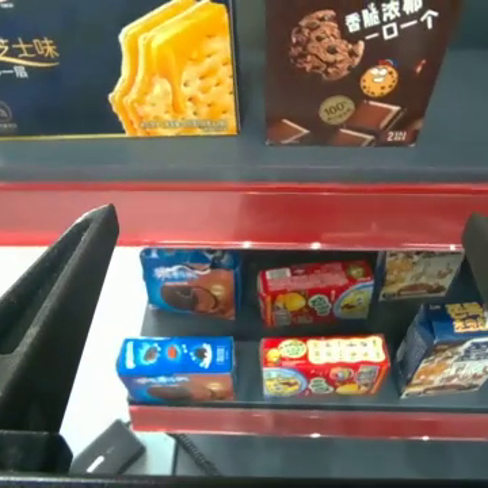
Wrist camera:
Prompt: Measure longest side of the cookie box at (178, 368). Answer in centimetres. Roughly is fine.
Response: 13cm.

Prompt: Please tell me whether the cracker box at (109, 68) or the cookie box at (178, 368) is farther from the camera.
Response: The cookie box.

